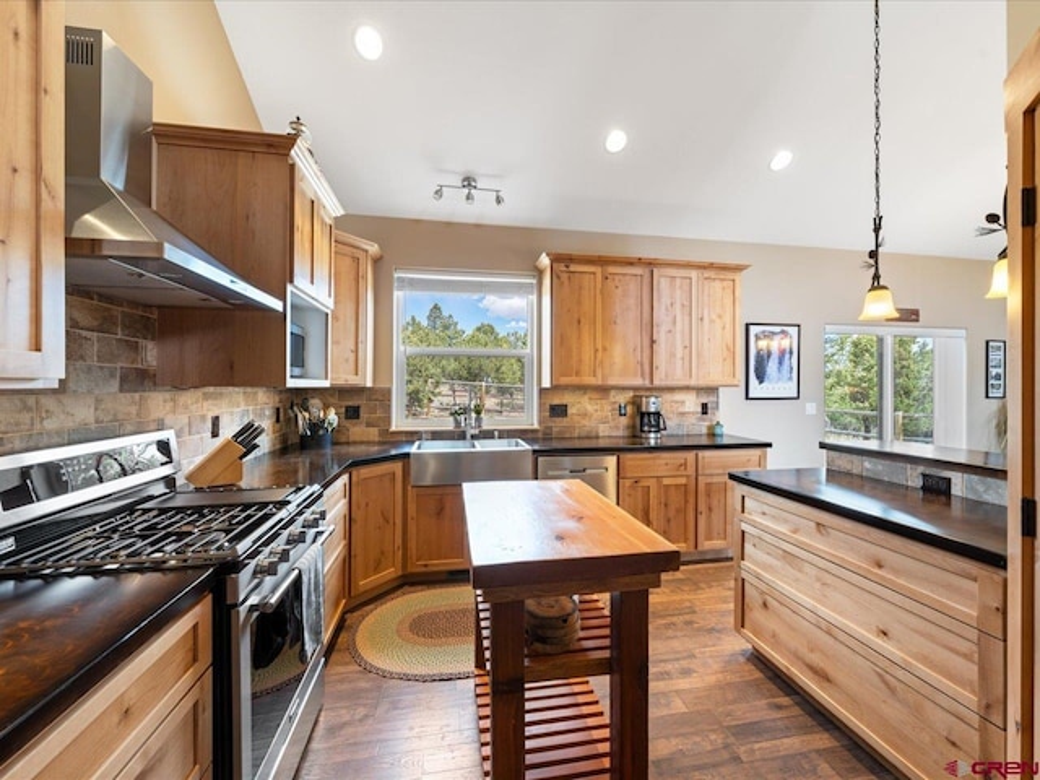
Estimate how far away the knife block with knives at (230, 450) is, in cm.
193.6
